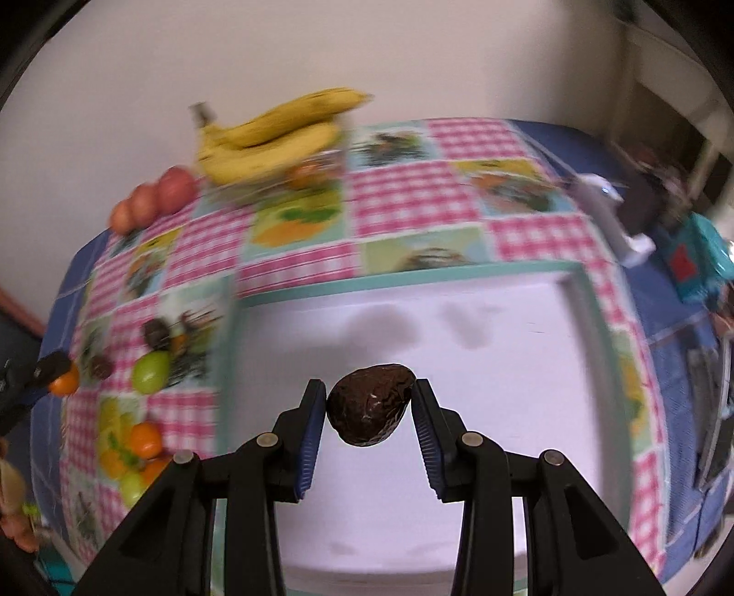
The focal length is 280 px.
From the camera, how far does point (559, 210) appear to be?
22.9 cm

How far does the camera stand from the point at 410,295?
217 mm

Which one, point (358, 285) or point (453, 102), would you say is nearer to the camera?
point (358, 285)

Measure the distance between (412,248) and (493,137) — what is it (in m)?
0.25

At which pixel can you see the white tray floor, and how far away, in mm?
(459, 349), 196 mm

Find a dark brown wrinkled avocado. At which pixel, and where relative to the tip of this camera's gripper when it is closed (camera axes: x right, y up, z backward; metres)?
[369,411], offset (0.000, -0.001, 0.025)

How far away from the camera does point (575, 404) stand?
6.29 inches

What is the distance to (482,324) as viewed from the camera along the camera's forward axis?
201 mm

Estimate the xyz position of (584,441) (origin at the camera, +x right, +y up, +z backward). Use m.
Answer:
(0.161, -0.093, -0.146)

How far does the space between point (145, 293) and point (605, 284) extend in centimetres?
52.2

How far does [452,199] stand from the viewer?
255mm

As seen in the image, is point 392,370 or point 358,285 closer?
point 392,370

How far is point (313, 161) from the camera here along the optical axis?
268 millimetres

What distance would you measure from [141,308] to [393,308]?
1.028 feet

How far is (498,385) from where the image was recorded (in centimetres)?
17.9

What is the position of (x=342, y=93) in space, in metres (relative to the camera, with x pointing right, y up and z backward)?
(-0.025, 0.243, -0.238)

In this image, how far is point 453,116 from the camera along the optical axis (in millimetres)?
349

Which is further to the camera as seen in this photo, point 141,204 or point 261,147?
point 141,204

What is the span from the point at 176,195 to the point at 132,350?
0.783 ft
